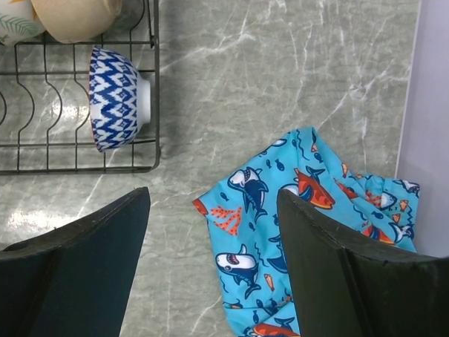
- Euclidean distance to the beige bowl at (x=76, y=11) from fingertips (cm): 26.8
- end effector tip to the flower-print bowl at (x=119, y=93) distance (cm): 18.6
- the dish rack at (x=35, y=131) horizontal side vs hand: left
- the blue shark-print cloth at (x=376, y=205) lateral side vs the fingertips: right
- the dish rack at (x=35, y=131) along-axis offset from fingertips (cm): 18.9
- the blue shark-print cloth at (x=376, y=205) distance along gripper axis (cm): 12.0
